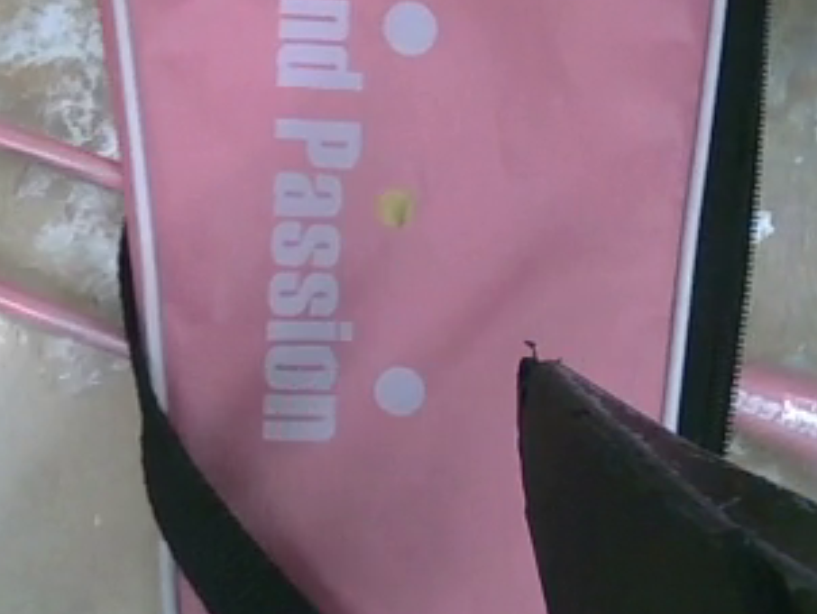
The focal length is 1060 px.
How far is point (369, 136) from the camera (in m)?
0.22
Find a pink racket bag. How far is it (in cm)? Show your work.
Pixel: (436, 66)
Edges: (128, 194), (750, 194)
Size in the image = 750 - 128 = 622 px
Real size ≈ 13.4 cm
Distance = focal length · real size / size in the image = 1060 · 13.4 / 622 = 22.8 cm
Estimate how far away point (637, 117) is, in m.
0.23
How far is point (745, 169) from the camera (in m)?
0.23
